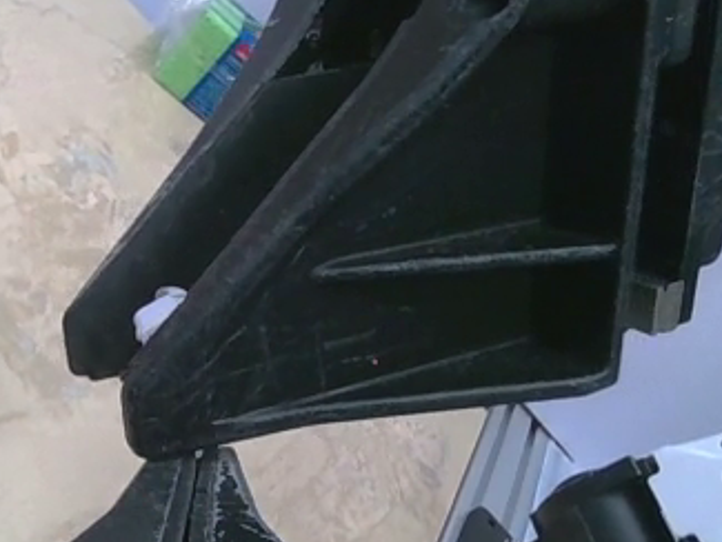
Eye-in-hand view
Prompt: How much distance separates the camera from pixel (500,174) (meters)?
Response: 0.143 meters

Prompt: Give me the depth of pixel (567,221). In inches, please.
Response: 5.8 inches

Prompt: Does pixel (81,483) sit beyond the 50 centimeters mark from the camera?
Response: No

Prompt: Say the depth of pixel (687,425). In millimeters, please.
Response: 775 millimeters

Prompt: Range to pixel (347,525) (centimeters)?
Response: 52.3 centimeters

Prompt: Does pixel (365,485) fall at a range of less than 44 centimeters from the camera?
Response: No

